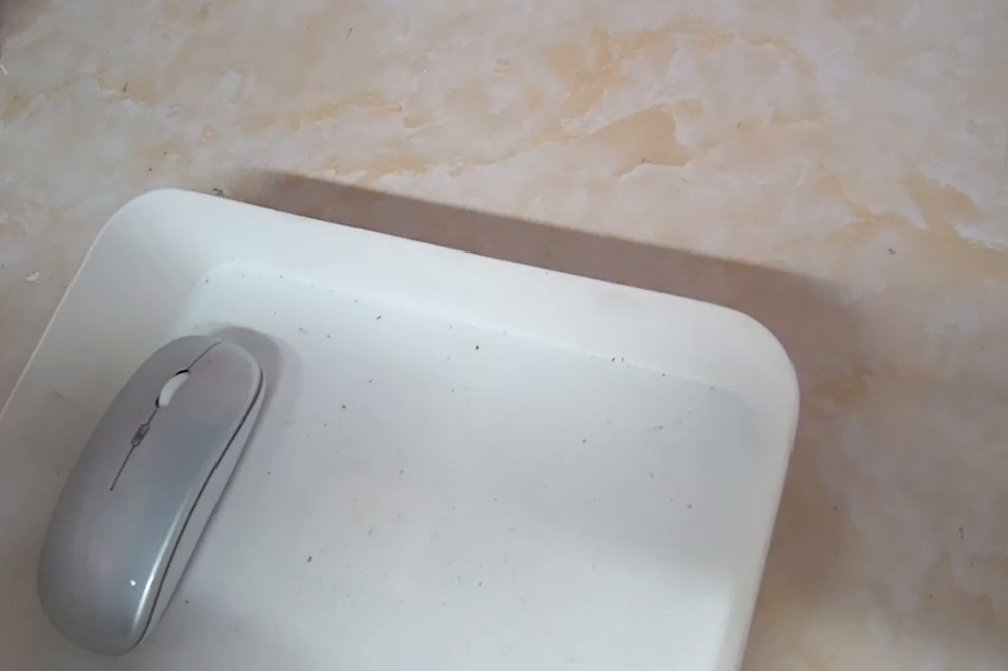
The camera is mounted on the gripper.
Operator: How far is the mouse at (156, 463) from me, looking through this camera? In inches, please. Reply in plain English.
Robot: The distance from the camera to the mouse at (156, 463) is 9.6 in.
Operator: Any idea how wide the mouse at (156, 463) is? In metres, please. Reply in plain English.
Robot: A grasp on the mouse at (156, 463) requires a jaw opening of about 0.054 m.
